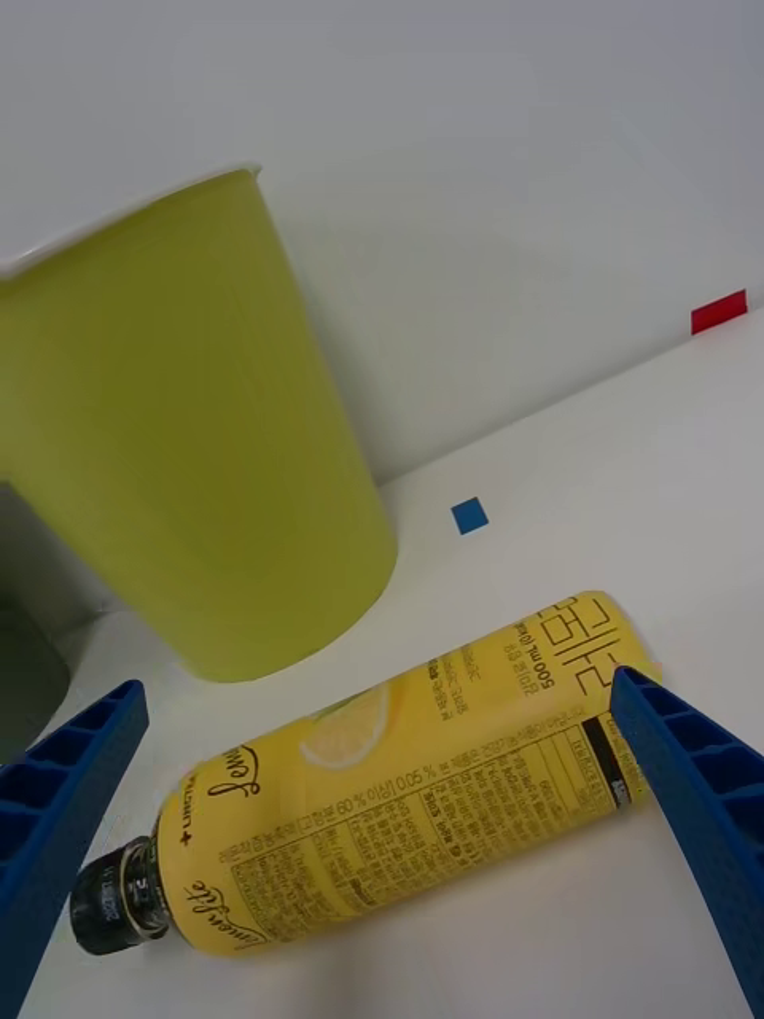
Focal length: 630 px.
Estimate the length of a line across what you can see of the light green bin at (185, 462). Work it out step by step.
True size ≈ 16.5 cm
Edges: (31, 505), (334, 390)
Apparent size = √((334 - 31)² + (505 - 390)²) = 324 px
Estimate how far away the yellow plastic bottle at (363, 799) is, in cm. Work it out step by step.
True size ≈ 6.0 cm
Edges: (324, 711), (407, 897)
Apparent size = √((407 - 324)² + (897 - 711)²) = 204 px
Depth = focal length × true size / apparent size = 630 × 6.0 / 204 = 18.5 cm
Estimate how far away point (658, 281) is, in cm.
46.0
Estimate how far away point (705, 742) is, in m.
0.119
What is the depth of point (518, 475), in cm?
41.6
